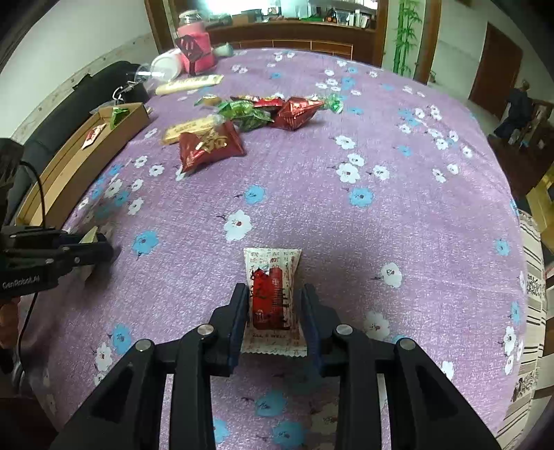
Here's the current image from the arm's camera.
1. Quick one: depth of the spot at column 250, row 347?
Around 10.8cm
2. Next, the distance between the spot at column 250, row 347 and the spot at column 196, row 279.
Around 6.3cm
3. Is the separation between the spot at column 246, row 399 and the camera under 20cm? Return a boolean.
True
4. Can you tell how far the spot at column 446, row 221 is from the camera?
Around 15.0cm
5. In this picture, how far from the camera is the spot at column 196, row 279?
Around 14.2cm
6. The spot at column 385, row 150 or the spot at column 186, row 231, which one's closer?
The spot at column 186, row 231
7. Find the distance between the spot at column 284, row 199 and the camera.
Around 17.2cm
